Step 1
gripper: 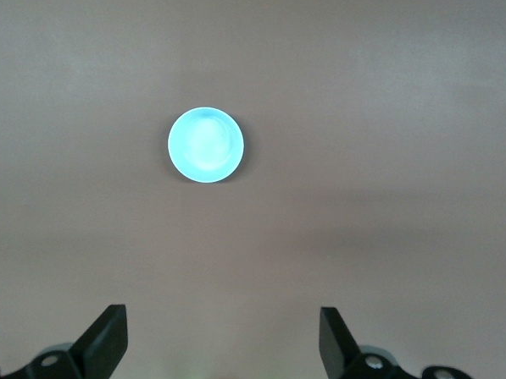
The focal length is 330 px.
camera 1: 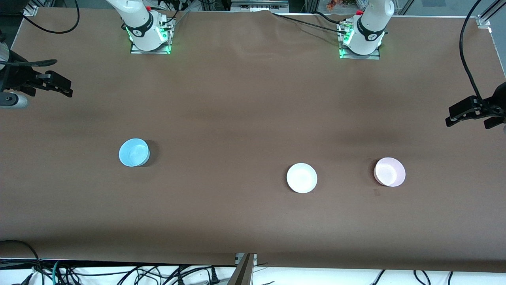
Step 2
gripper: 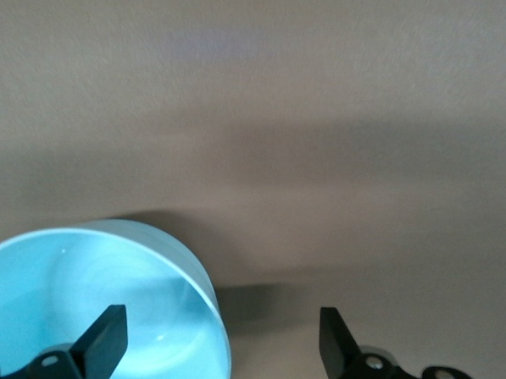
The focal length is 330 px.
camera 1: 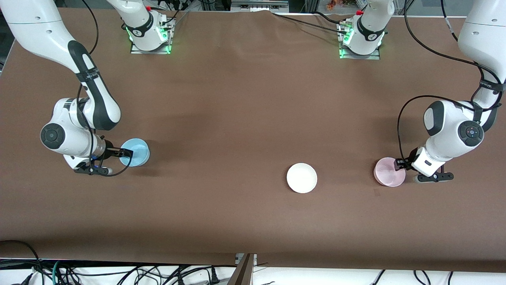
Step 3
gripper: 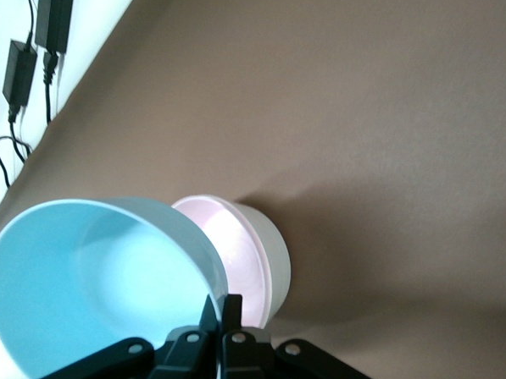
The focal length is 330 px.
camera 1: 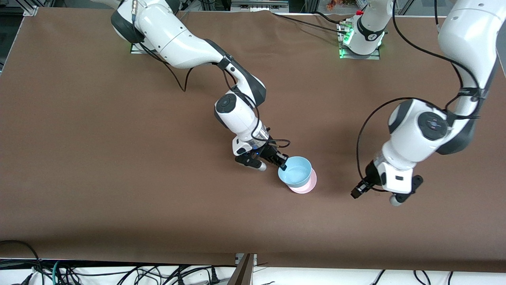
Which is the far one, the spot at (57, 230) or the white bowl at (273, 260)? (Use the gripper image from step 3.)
the white bowl at (273, 260)
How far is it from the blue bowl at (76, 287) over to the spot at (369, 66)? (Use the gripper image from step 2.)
About 18.6 cm apart.
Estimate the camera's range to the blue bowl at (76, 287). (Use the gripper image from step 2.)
It's roughly 17.4 cm from the lens.
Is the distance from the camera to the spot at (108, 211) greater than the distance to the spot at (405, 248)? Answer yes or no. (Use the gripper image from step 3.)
No
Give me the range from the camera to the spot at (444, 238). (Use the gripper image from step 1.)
63.5 cm or so.
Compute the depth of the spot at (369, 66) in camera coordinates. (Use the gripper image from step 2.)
Approximately 15.2 cm.
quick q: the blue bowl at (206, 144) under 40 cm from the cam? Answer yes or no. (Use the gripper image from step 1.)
No
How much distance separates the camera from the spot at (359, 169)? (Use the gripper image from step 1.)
59.4 cm, roughly.
